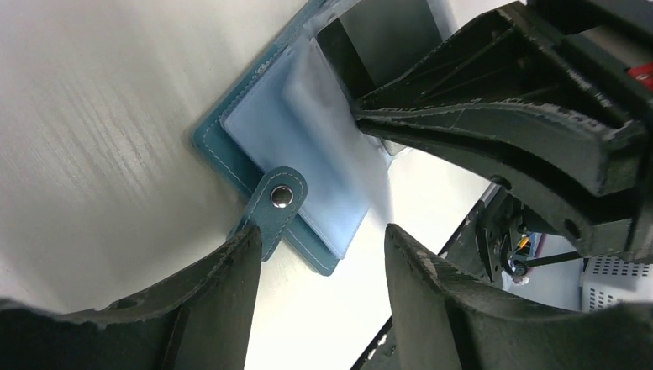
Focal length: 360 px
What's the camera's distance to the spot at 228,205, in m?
0.150
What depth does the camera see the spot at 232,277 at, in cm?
10.1
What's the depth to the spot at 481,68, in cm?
15.0
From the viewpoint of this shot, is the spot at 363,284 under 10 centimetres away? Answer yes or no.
No.
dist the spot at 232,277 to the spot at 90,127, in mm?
67
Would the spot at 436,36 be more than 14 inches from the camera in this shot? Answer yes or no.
No.
